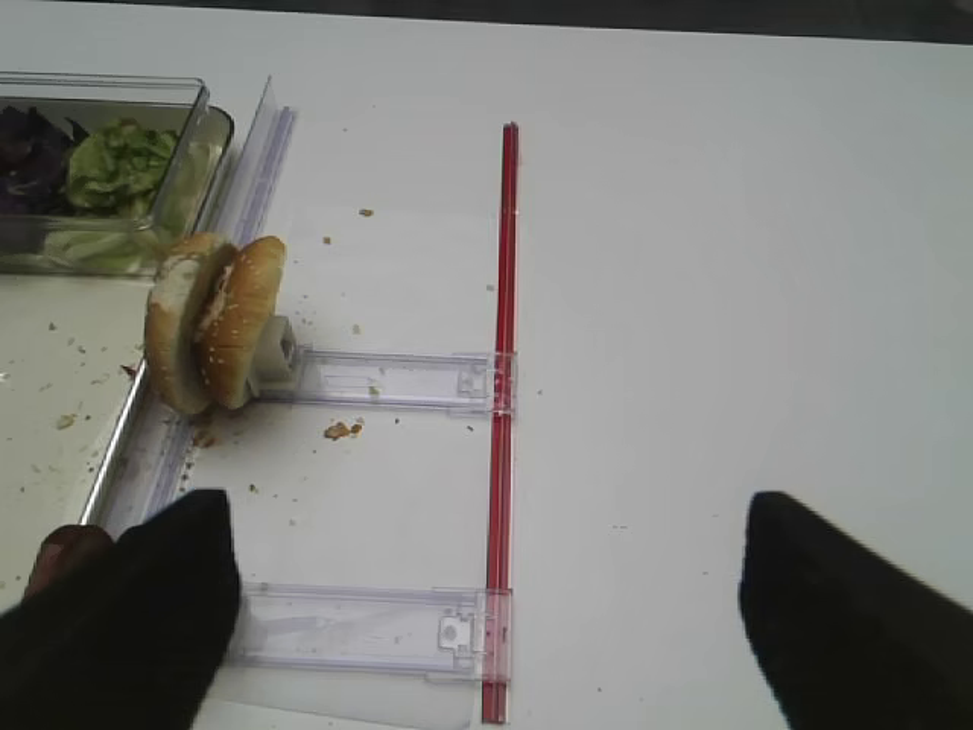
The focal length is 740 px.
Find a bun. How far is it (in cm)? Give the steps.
Location: (198, 259)
Opposite edges: (171, 404), (197, 234)
Apparent span = sqrt((197 - 171)**2 + (404 - 234)**2) = 172 px
Real span ~ 7.9 cm
Distance from the camera = focal length * real span / apparent span = 740 * 7.9 / 172 = 34.0 cm
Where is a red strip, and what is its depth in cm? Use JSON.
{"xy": [502, 464], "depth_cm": 37.5}
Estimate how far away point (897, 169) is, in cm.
51.8
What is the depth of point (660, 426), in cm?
39.1
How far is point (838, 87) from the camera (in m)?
0.57
